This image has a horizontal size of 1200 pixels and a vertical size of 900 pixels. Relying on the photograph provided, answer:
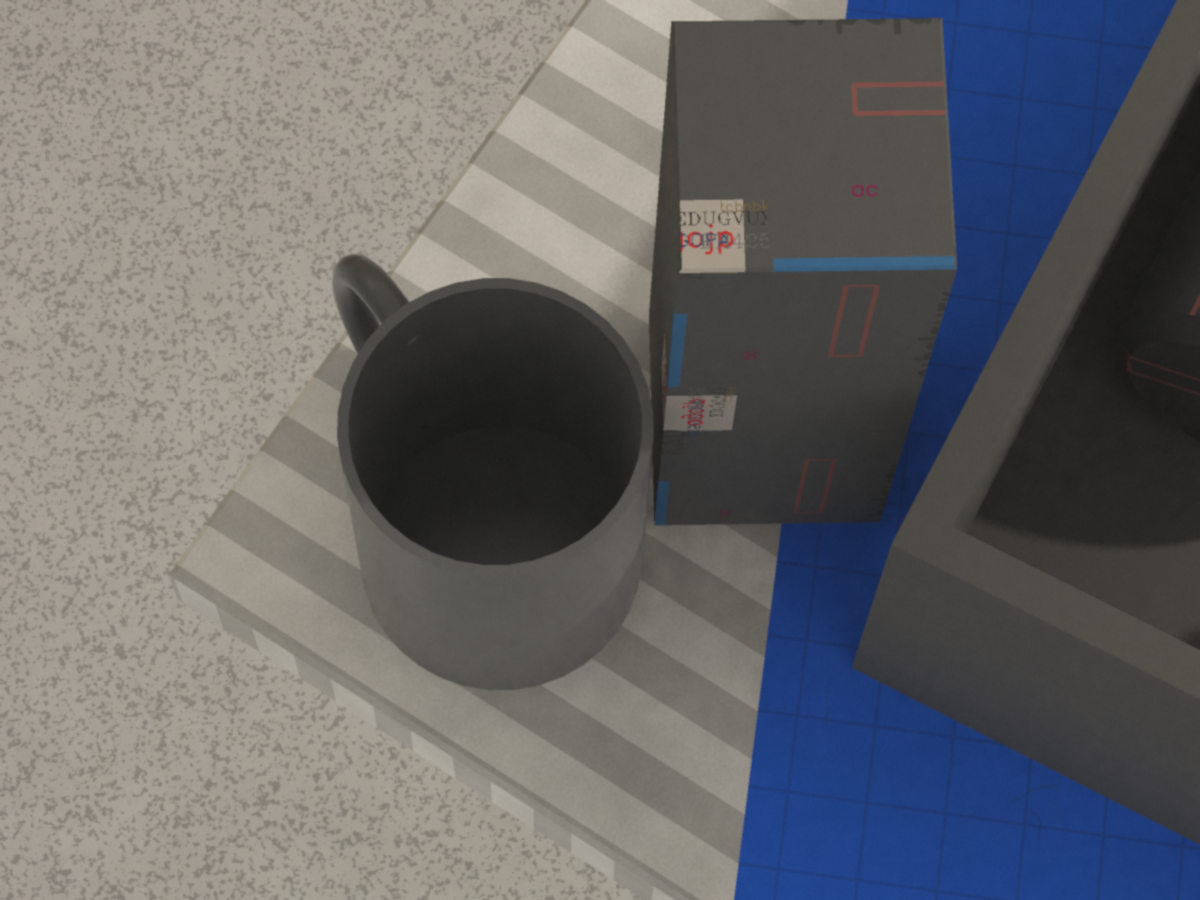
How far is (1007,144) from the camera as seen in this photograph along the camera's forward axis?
40.55 inches

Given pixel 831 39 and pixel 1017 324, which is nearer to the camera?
pixel 831 39

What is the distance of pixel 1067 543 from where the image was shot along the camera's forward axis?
3.230 ft

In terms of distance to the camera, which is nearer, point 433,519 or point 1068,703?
point 1068,703

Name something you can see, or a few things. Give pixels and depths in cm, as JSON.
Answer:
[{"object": "box", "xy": [796, 264], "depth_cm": 80.0}]

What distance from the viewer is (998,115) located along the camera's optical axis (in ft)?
3.39

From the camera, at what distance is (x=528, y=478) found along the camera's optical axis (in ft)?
3.24

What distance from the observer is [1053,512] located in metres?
0.99

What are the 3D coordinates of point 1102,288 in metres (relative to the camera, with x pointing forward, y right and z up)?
(1.011, 0.153, 0.049)

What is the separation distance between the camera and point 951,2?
41.17 inches

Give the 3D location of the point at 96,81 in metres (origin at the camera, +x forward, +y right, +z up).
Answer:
(1.889, -0.286, 0.209)

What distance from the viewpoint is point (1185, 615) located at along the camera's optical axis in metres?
0.98

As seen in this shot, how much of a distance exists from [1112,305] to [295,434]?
0.820 ft

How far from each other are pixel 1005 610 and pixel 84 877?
97.0 centimetres

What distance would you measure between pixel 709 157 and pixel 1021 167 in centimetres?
24.2

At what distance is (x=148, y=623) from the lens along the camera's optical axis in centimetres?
178.5

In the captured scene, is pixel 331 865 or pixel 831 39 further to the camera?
pixel 331 865

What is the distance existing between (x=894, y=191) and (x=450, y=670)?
22.9 cm
